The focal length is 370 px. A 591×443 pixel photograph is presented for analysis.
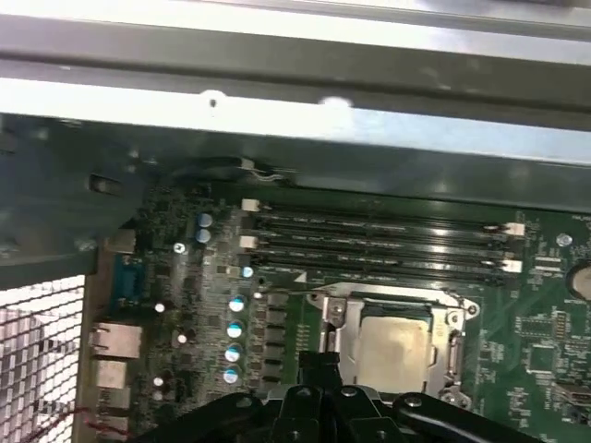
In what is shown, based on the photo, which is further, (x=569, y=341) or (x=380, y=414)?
(x=569, y=341)

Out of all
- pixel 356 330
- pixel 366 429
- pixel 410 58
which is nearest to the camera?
pixel 410 58

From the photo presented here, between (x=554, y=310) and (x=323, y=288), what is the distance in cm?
14.0

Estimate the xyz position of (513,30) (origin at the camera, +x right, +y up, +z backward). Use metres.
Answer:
(0.147, 0.130, -0.241)

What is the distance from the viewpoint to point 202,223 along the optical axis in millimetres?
212

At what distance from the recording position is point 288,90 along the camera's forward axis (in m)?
0.068

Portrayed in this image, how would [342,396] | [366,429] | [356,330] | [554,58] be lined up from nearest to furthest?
1. [366,429]
2. [342,396]
3. [356,330]
4. [554,58]

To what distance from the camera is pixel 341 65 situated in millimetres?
67

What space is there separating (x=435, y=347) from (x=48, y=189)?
20.2 cm

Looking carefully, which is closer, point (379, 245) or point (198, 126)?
point (198, 126)

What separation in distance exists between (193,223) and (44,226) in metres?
0.102

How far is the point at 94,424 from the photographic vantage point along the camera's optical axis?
7.71 inches

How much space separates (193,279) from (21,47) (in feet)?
0.531

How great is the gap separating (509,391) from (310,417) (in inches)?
7.07

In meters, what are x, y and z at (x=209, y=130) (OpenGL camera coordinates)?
(-0.016, 0.018, -0.070)

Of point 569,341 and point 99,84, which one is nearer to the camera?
point 99,84

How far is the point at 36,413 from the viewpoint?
15.3 centimetres

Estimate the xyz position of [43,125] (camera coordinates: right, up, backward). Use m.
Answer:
(-0.067, 0.027, -0.097)

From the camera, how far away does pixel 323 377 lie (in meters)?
0.129

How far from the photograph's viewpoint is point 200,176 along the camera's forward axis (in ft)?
0.678

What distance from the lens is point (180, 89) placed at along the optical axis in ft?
0.225

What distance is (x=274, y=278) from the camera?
0.711 feet
